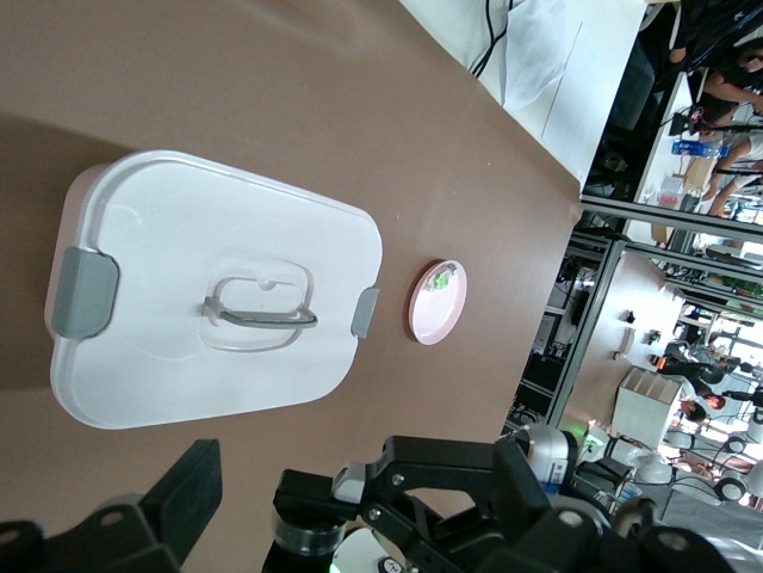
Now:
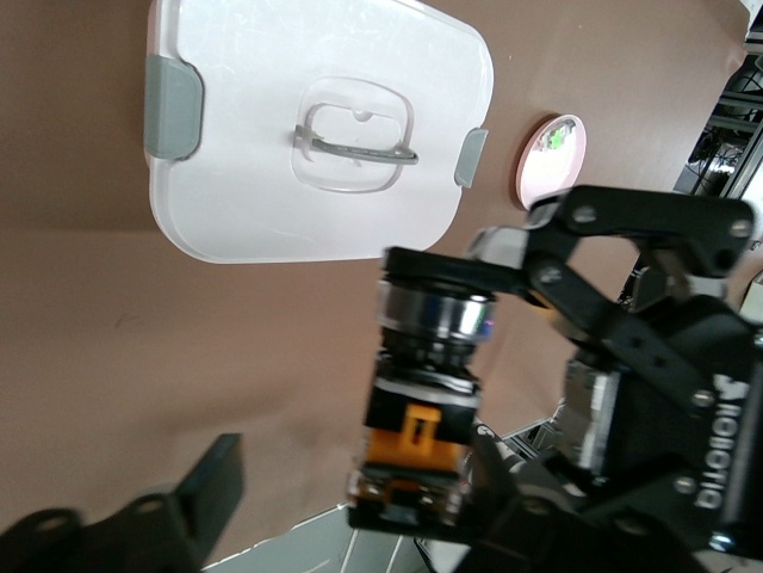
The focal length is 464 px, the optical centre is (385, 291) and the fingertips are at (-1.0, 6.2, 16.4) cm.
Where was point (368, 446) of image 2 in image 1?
out of view
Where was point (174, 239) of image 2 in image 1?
[73, 411]
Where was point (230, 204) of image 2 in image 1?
[135, 373]
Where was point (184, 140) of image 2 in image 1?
[94, 320]
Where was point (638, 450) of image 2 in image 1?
out of view
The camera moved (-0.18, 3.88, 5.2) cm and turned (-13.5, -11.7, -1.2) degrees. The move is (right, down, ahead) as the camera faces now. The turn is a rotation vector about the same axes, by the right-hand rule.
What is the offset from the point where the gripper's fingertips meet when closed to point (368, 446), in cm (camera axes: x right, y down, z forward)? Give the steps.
In image 1: out of view, so can't triangulate
Estimated depth ~ 16.7 cm
Right of the camera = (x - centre x) * depth / focal length = (368 - 385) * 16.7 / 464 = -0.6 cm
Down from the camera = (y - centre y) * depth / focal length = (446 - 291) * 16.7 / 464 = 5.6 cm
From the fingertips = (right, down, depth) - fingertips = (-0.6, 5.6, 16.7) - (-1.0, 6.2, 16.4) = (0.4, -0.6, 0.3) cm
Between the fingers? yes
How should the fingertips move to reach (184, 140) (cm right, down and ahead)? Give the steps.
In image 1: (94, 320)
Lens distortion: small
With the camera's turn undone = (94, 320) rotated by (13.5, 11.7, 1.2) degrees = (210, 207)
Shift in y = 207 - 140 = 67 px
Pixels from centre = 207 - 291 = -84 px
Depth = (focal length * move down - pixels from centre * move ahead) / shift = (464 * 3.88 - (-84) * 5.2) / 67 = (1800.32 - (-436.8)) / 67 = 2237.12 / 67 = 33.4 cm
Right of the camera ~ -14.6 cm
Down from the camera ~ -11.0 cm
From the fingertips = (right, down, depth) - fingertips = (-14.6, -11.0, 33.4) - (-1.0, 6.2, 16.4) = (-13.6, -17.2, 17.0) cm
Between the fingers? no
